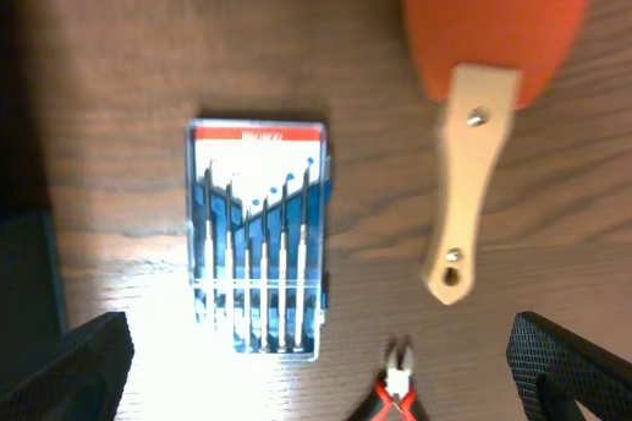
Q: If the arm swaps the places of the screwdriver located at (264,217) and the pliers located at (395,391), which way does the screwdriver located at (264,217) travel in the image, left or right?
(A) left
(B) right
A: (B)
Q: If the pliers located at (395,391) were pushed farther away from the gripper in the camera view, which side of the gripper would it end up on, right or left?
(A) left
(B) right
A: (B)
